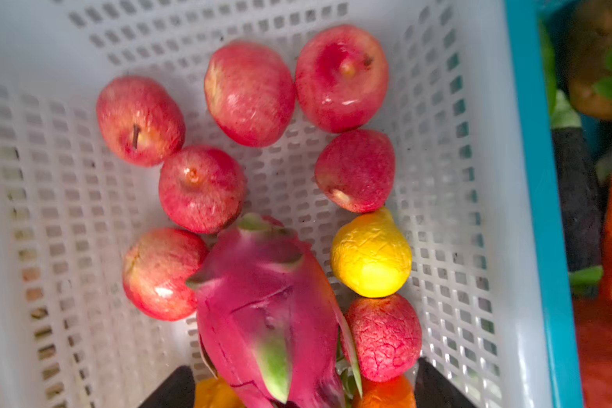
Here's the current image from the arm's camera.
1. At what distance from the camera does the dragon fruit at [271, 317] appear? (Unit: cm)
13 cm
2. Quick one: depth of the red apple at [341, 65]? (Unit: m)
0.16 m
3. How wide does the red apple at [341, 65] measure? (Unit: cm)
6 cm
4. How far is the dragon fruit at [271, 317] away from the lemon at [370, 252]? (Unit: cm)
7 cm
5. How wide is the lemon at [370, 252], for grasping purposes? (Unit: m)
0.05 m
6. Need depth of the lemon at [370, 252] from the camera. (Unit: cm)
16 cm
